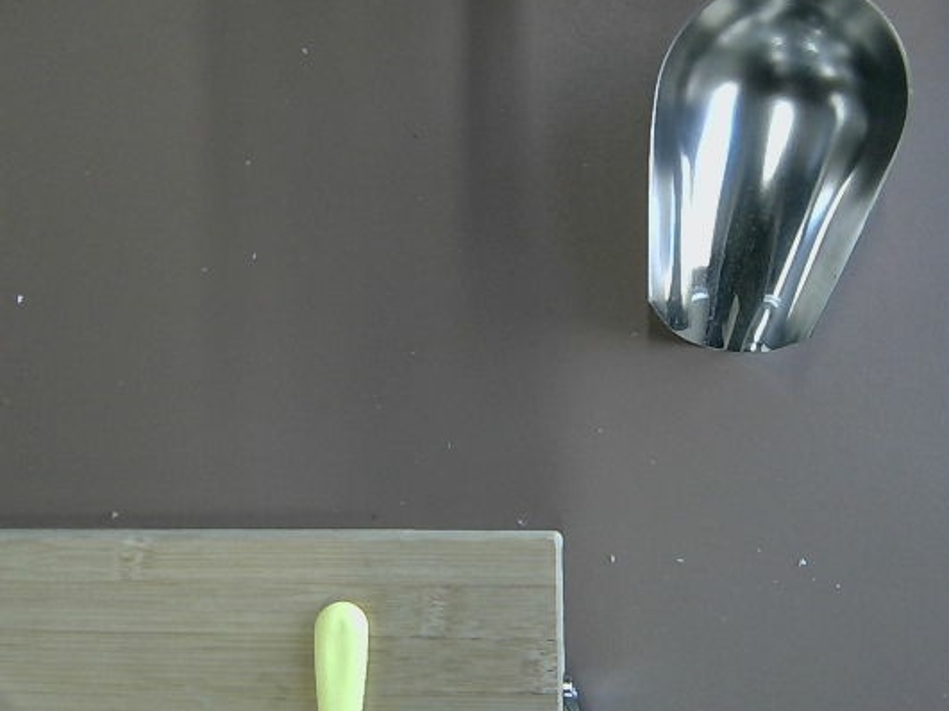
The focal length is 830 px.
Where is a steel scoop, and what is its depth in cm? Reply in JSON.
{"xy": [774, 190], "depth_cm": 33.0}
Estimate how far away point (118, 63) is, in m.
0.379
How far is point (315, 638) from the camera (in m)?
0.342
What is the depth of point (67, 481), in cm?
37.6
